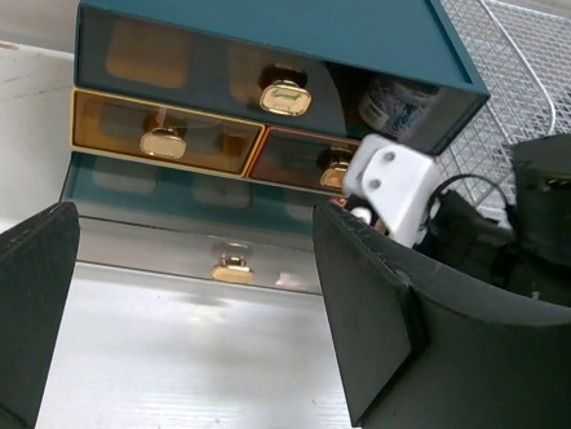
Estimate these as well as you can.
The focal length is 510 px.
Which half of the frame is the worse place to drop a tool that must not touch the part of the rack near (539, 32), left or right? right
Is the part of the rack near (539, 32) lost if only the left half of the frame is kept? yes
